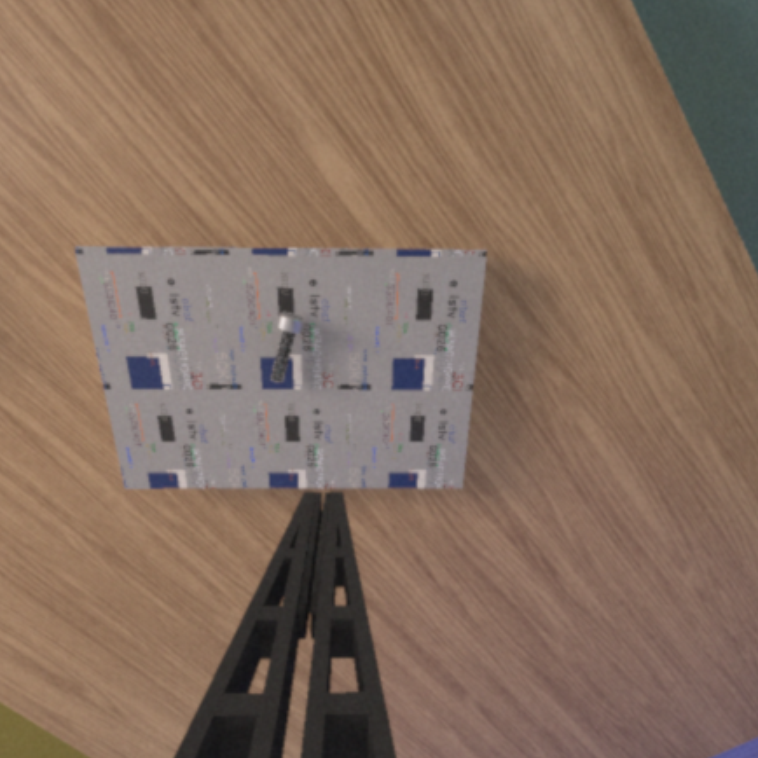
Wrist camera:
Question: Measure the sideways offset of the bolt at [285, 344] from the jaws. Measure in cm. Use signs: + is left.
Answer: 2.9

Question: Measure the sideways offset of the point at [220, 610] from the jaws. Measure in cm. Use signs: + is left.
Answer: 10.3

Question: The bolt at [285, 344]: how far above or below the gripper axis, as the wrist camera sees it, in cm? Positive means down.
Answer: -2.8

